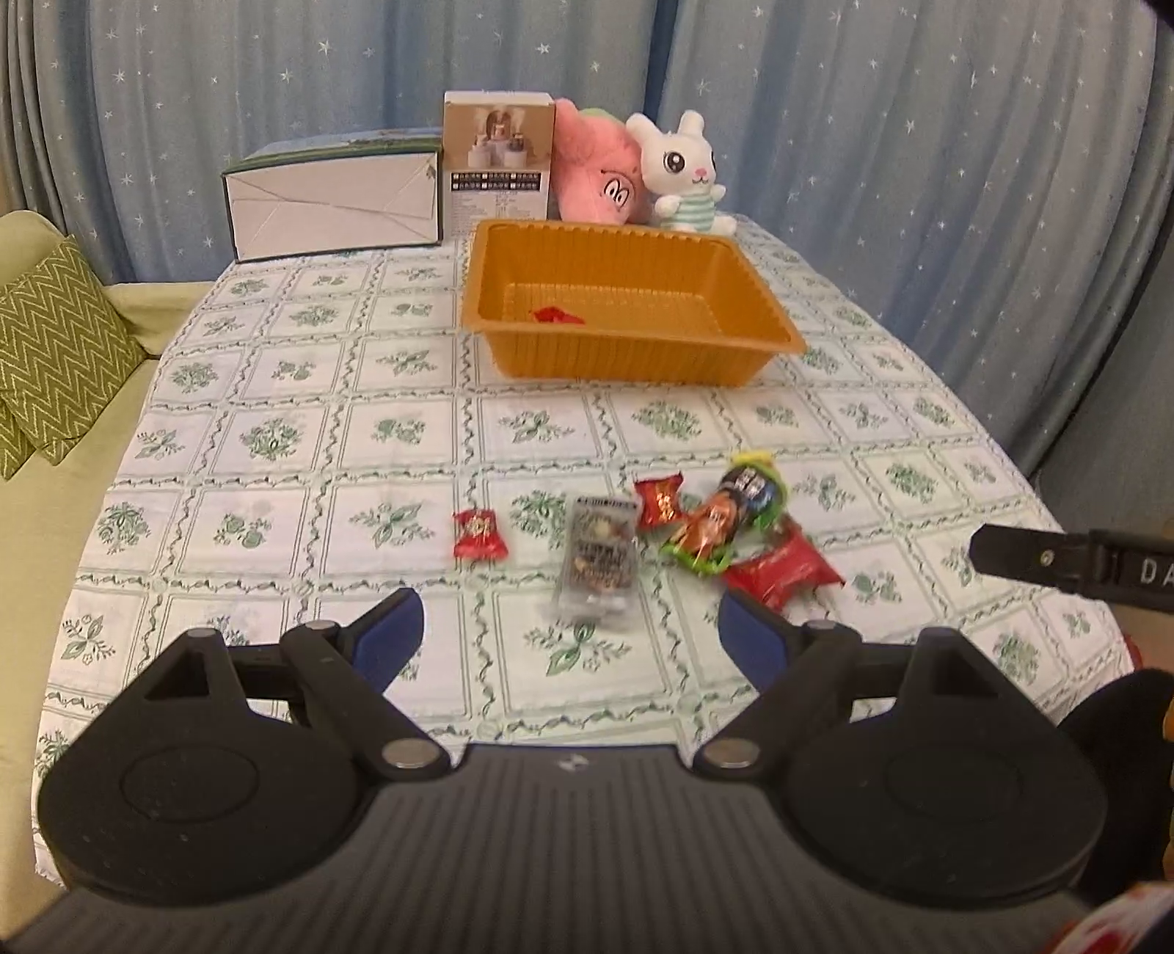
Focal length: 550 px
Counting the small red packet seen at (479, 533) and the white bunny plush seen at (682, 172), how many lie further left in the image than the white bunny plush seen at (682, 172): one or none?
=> one
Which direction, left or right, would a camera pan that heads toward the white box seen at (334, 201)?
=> left
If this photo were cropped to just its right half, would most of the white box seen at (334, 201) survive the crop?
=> no
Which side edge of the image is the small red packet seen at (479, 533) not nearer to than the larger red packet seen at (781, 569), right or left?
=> right
